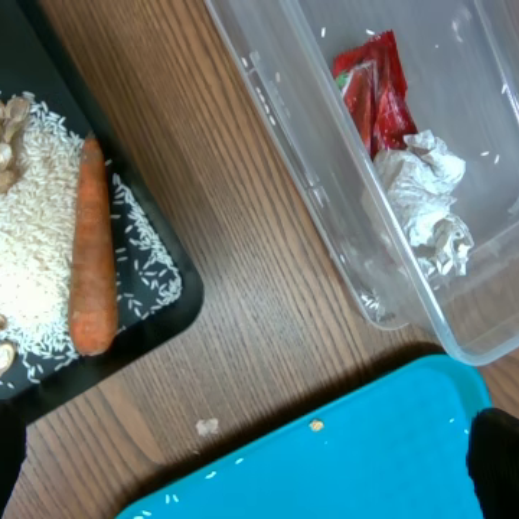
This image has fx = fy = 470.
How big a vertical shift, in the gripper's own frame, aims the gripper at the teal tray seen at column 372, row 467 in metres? 0.224 down
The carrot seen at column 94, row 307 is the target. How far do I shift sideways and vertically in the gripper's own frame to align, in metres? 0.087 left and 0.067 down
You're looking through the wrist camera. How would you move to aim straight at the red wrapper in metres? 0.073 right and 0.053 up
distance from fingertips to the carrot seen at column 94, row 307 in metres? 0.189
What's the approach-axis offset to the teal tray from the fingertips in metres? 0.178
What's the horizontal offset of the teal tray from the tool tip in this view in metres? 0.094 right
